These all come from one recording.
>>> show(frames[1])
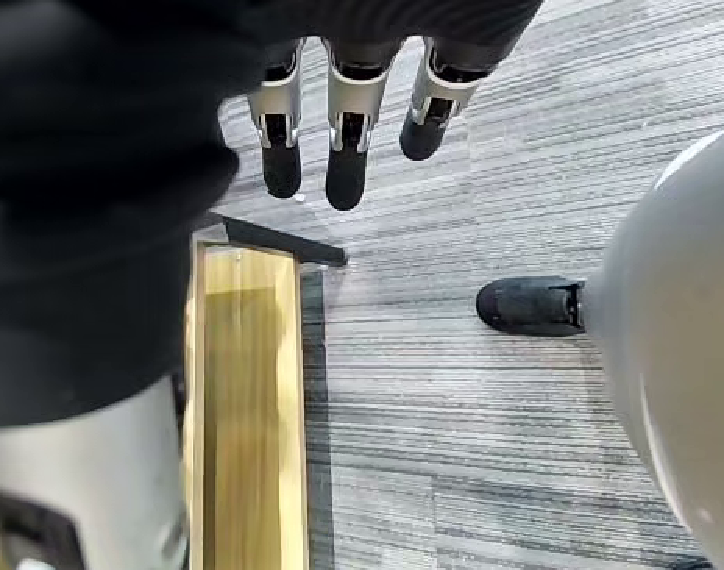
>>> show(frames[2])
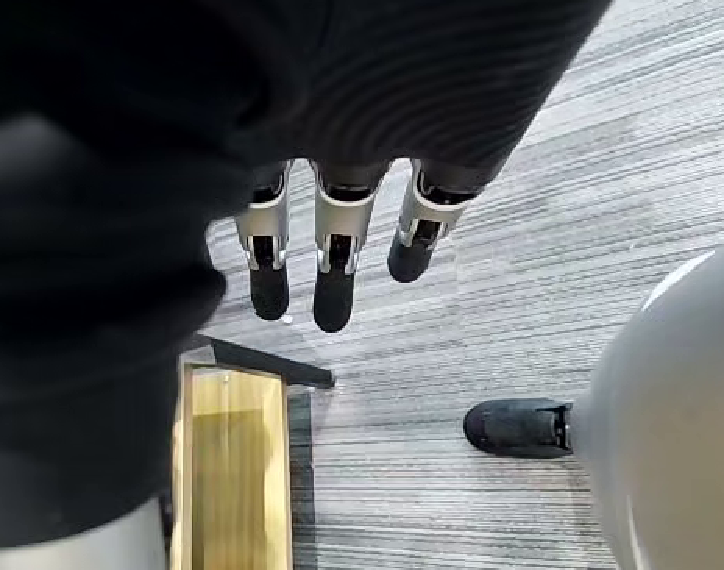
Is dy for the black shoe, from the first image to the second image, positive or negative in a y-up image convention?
Negative
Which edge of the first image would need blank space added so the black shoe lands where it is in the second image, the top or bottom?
Top
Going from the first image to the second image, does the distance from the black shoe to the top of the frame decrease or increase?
Increase
